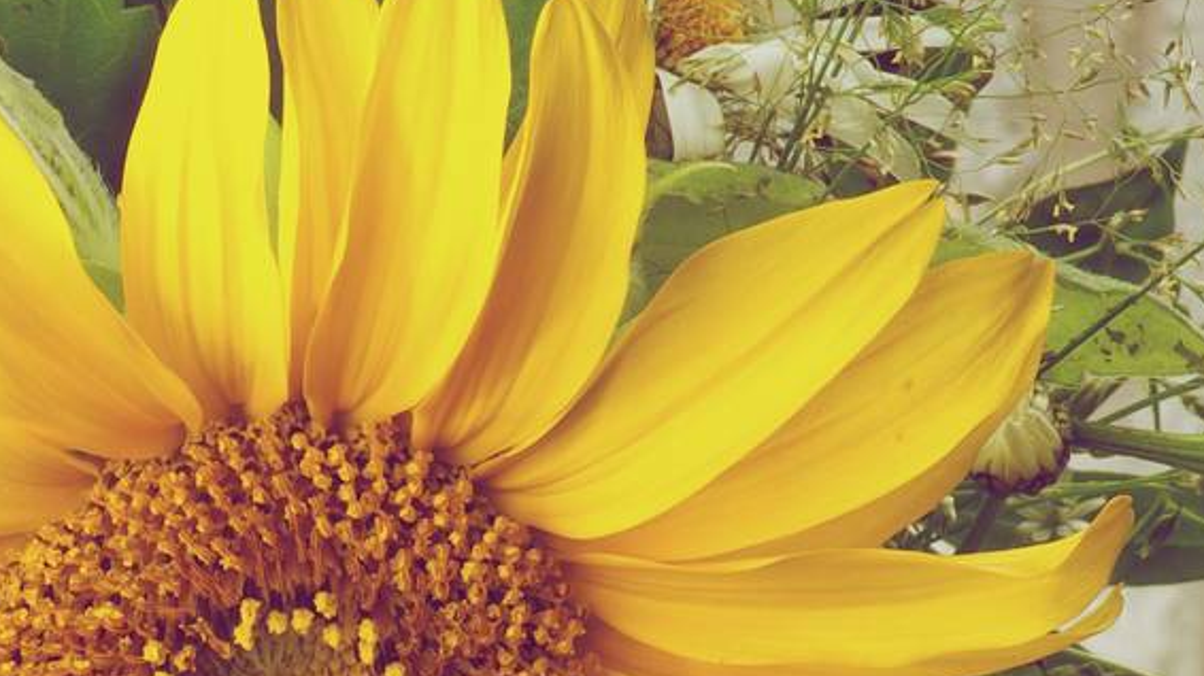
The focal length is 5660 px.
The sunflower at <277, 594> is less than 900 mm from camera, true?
yes
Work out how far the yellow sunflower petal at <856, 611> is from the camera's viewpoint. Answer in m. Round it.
It's roughly 0.44 m from the lens.
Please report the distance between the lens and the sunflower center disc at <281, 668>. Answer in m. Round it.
0.46 m.
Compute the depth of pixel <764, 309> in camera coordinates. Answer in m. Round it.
0.43 m.
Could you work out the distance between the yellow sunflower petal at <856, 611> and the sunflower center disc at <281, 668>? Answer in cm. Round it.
About 5 cm apart.
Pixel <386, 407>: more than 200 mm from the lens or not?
yes
